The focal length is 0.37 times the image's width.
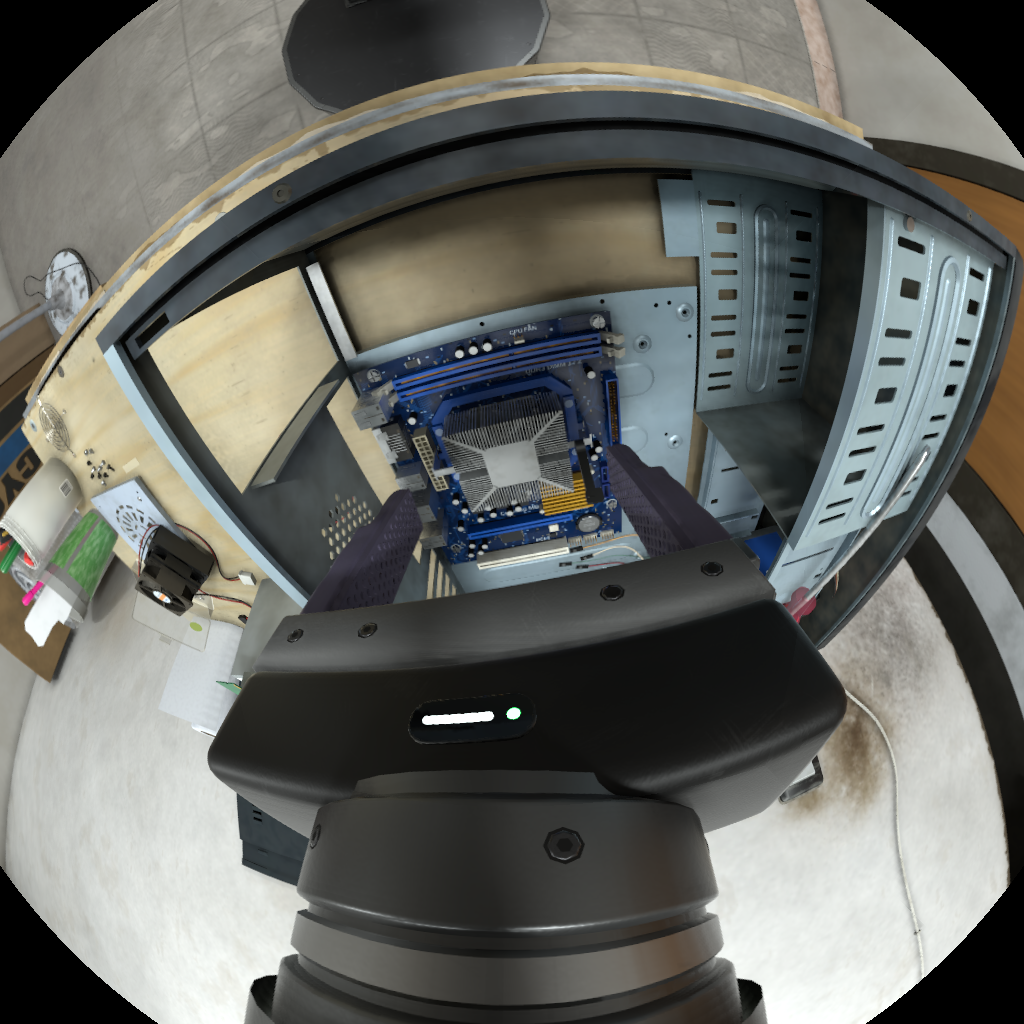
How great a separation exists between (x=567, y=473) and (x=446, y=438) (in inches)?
3.34

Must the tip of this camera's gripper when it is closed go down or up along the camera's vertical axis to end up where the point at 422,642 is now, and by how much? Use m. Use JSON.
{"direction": "down", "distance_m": 0.036}

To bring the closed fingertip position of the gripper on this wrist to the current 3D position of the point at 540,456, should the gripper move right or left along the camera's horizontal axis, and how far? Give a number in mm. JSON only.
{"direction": "right", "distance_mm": 20}

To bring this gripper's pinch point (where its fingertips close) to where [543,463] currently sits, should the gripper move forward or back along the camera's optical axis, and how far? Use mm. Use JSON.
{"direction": "forward", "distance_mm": 61}

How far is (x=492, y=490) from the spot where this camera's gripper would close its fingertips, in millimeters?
76

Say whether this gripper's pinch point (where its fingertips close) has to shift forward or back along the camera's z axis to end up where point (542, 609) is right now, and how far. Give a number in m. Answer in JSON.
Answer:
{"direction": "back", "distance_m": 0.117}

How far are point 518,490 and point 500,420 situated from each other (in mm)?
66

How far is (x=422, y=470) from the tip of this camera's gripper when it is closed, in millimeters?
120

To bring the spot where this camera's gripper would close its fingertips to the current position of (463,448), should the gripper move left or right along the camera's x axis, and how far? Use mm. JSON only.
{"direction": "left", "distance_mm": 30}

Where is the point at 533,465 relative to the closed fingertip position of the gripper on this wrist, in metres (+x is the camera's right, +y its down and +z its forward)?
(0.015, -0.019, 0.063)

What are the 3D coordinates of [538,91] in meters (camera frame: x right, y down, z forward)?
(0.015, -0.246, 0.118)

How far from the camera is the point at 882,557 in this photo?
188 mm

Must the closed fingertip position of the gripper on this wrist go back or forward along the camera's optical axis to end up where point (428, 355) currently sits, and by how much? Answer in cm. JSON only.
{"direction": "forward", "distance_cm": 4.0}

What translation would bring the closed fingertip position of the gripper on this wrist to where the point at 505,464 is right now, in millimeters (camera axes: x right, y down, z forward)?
(-4, -20, 60)

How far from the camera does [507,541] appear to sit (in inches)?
13.92

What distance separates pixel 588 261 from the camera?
0.20 meters

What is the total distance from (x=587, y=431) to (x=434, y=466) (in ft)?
0.36

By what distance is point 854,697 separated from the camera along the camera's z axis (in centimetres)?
31.8

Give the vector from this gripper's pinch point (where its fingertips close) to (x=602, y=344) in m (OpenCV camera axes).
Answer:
(0.060, -0.098, 0.040)

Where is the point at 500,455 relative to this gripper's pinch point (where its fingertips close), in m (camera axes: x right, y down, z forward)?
(-0.007, -0.025, 0.055)
